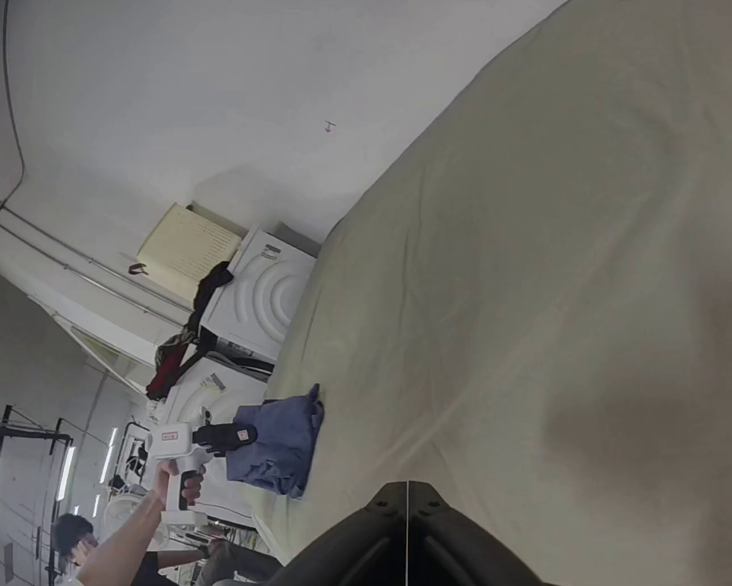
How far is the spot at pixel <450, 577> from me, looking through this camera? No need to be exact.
Close to 0.05 m.
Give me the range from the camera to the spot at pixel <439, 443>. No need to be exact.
0.21 m or so.
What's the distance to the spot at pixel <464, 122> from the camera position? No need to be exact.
0.57 m.
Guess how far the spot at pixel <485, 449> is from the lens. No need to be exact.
The spot at pixel <485, 449> sits about 0.18 m away.
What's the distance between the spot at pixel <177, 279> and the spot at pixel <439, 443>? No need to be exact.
About 1.59 m apart.
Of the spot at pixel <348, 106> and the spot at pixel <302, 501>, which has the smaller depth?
It looks like the spot at pixel <302, 501> is nearer.
